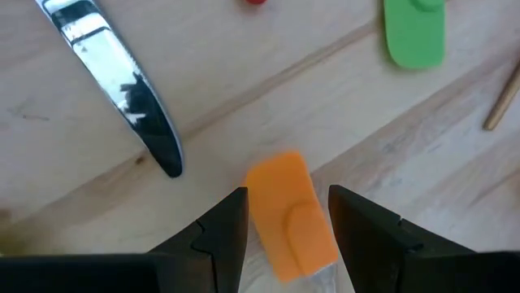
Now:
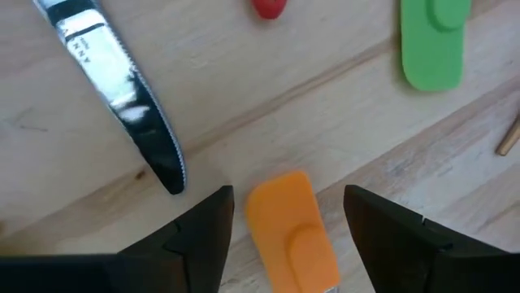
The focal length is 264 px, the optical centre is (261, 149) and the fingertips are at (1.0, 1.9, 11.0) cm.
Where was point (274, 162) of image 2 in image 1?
[268, 143]
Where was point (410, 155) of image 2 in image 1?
[400, 133]
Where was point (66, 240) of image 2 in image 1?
[72, 226]
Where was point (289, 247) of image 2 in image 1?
[287, 226]
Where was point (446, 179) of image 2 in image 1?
[436, 155]
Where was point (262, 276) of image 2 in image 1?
[262, 256]
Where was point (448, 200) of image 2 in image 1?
[439, 176]
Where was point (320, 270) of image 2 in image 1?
[318, 247]
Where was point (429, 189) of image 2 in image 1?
[420, 165]
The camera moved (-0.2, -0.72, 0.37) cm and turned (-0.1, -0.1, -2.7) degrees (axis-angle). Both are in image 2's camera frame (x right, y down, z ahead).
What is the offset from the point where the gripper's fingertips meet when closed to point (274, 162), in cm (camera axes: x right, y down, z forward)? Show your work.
Match in image 1: (268, 143)
Lens distortion: small
Without the rotation = (268, 143) rotated by (0.1, 0.1, 2.7) degrees = (269, 143)
Shift in y = 143 - 162 = -19 px
Pixels from centre = 143 - 149 = -6 px
Depth = (focal length * move down - pixels from centre * move ahead) / shift = (264 * (-0.72) - (-6) * 0.37) / (-19) = (-190.08 - (-2.22)) / (-19) = -187.86 / (-19) = 9.9 cm
Right of the camera = (x - centre x) * depth / focal length = (274 - 261) * 9.9 / 264 = 0.5 cm
Down from the camera = (y - centre y) * depth / focal length = (162 - 149) * 9.9 / 264 = 0.5 cm
Offset = (right, down, depth) - fingertips = (0.5, 0.5, 9.9) - (1.0, 1.9, 11.0) = (-0.5, -1.4, -1.1) cm
If I closed now, would that point be between the fingertips? maybe
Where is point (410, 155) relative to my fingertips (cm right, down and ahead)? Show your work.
Match in image 1: (400, 133)
Lens distortion: small
Without the rotation = (400, 133) rotated by (0.1, 0.1, 2.7) degrees = (401, 139)
Shift in y = 139 - 155 = -16 px
Pixels from centre = 139 - 149 = -10 px
Depth = (focal length * move down - pixels from centre * move ahead) / shift = (264 * (-0.72) - (-10) * 0.37) / (-16) = (-190.08 - (-3.7)) / (-16) = -186.38 / (-16) = 11.6 cm
Right of the camera = (x - centre x) * depth / focal length = (410 - 261) * 11.6 / 264 = 6.5 cm
Down from the camera = (y - centre y) * depth / focal length = (155 - 149) * 11.6 / 264 = 0.3 cm
Offset = (right, down, depth) - fingertips = (6.5, 0.3, 11.6) - (1.0, 1.9, 11.0) = (5.5, -1.6, 0.6) cm
If I closed now, would that point be between the fingertips? no
